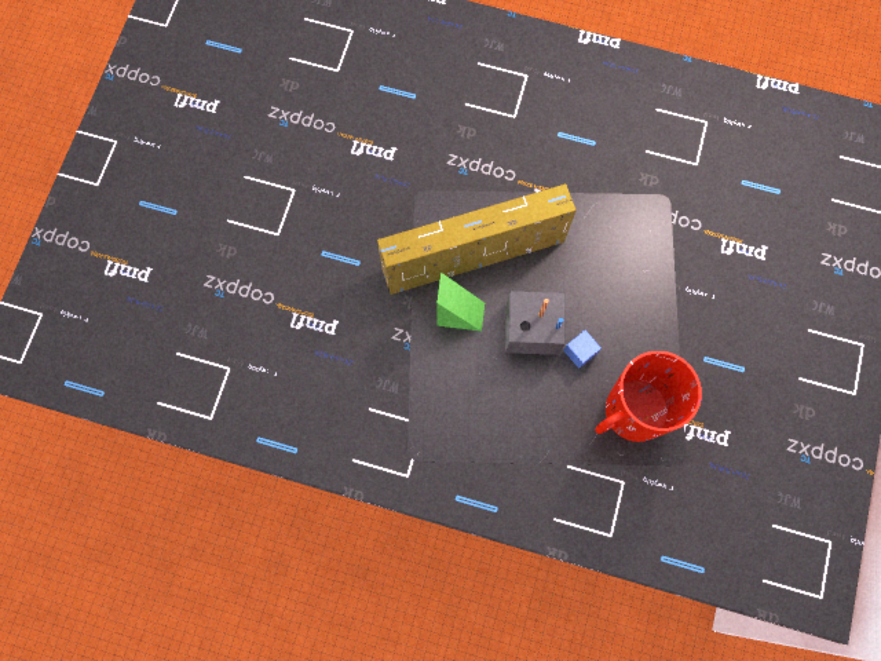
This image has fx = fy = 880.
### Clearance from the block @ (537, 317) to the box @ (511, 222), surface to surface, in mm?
61 millimeters

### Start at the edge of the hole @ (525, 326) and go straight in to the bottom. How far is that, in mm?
15 millimeters

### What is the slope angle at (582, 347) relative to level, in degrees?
1°

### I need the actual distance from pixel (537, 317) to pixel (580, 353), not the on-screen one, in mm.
76 millimeters

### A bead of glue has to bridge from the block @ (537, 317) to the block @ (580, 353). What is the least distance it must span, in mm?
6 millimeters

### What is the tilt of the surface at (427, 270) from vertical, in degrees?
0°

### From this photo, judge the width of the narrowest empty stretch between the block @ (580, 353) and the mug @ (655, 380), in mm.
47 millimeters

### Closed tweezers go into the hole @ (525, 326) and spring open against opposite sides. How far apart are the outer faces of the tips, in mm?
14 millimeters

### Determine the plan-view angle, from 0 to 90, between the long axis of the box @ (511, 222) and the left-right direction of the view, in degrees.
18°

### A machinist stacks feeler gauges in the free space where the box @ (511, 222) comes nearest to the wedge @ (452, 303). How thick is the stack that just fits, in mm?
25 millimeters

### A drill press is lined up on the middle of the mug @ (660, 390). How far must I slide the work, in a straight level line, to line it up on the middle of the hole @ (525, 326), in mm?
183 millimeters

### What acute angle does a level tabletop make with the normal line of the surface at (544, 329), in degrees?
90°

